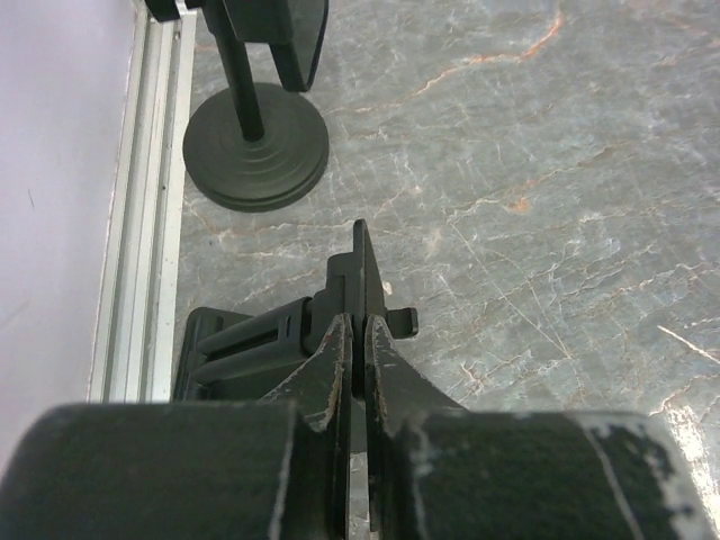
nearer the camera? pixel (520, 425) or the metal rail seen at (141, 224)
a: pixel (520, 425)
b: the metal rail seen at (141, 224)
a
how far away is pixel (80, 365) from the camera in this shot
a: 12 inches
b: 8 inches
a
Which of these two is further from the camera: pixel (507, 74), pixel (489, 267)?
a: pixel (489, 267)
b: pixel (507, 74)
b
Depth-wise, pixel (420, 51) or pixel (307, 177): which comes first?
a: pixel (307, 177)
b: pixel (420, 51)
a
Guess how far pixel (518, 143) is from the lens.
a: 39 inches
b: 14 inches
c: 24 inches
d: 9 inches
b
